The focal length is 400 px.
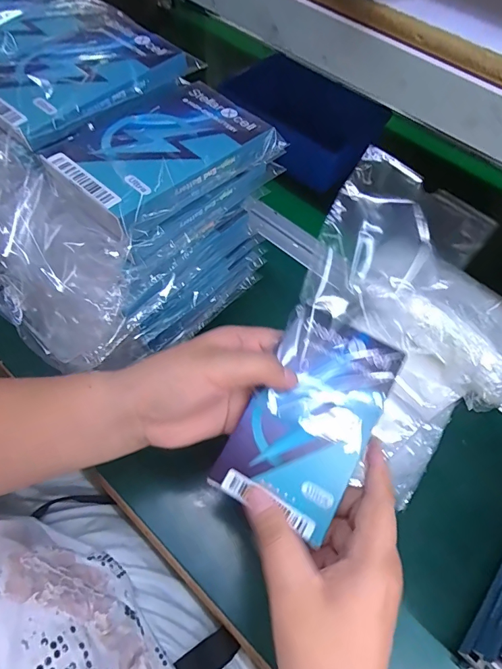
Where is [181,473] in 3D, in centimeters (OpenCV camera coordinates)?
(-7.0, 13.9, 40.2)

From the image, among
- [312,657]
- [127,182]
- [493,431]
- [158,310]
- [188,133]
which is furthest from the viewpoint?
[493,431]

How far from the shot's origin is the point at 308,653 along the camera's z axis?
0.187m

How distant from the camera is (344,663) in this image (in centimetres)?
18.5

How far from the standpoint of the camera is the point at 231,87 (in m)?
0.526

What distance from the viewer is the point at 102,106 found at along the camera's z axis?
10.40 inches

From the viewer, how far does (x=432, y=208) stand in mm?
274

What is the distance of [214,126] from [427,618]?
0.384 m

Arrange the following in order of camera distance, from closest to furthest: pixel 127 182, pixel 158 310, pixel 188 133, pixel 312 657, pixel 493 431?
pixel 312 657 → pixel 127 182 → pixel 188 133 → pixel 158 310 → pixel 493 431

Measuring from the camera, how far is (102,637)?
0.230 meters

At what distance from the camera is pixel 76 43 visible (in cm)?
28.8

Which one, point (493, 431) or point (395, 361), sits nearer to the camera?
point (395, 361)

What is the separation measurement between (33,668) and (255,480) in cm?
13.8

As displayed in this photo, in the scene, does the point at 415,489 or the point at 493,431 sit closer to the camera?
the point at 415,489

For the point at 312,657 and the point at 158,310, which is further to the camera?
the point at 158,310

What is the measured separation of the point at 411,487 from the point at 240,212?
0.872ft

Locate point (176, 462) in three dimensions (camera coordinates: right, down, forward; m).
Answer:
(-0.075, 0.128, 0.403)

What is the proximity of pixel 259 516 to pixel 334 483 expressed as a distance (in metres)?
0.052

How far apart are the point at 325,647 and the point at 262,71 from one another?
58.1cm

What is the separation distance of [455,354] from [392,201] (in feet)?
0.559

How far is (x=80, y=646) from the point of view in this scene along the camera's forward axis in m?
0.214

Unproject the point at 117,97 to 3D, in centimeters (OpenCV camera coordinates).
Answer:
(-8.9, -15.8, 26.8)

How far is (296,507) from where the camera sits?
241mm
